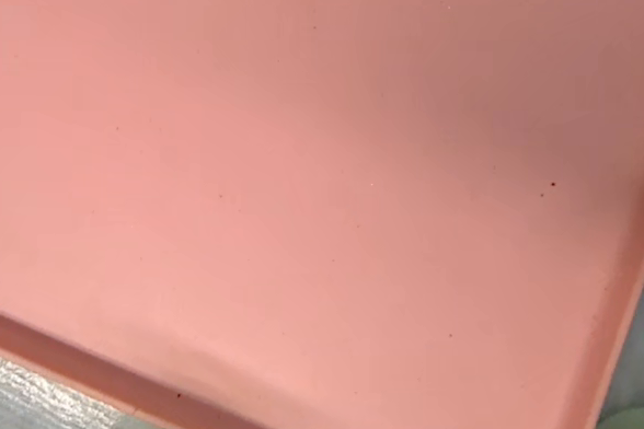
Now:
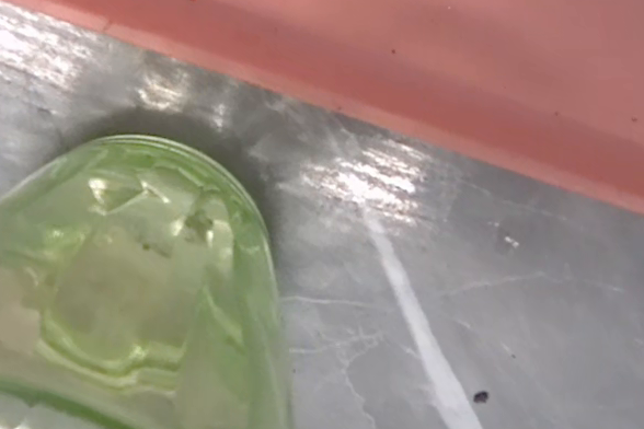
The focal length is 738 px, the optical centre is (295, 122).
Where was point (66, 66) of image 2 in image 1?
[106, 428]
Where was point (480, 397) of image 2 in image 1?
out of view
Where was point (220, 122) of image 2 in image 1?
out of view
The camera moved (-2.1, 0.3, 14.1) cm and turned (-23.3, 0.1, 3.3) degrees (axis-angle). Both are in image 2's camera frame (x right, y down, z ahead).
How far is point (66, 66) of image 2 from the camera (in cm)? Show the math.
Match in image 1: (106, 428)
Lens distortion: small, but non-square pixels can throw off triangulation
Depth by eye ≈ 14.2 cm
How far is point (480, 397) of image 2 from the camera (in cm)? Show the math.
Match in image 1: out of view, so can't triangulate
Depth by eye ≈ 16.6 cm
